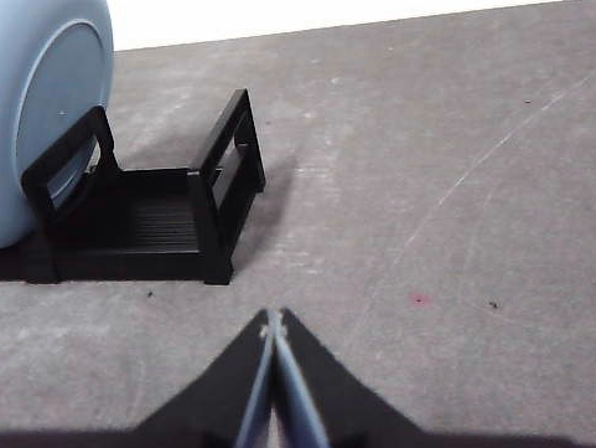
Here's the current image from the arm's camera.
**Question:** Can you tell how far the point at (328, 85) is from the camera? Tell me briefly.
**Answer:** The distance between the lens and the point at (328, 85) is 57.8 centimeters.

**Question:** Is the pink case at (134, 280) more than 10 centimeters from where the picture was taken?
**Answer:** This photo doesn't show any pink case.

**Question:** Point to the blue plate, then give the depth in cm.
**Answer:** (11, 86), 28.2 centimeters

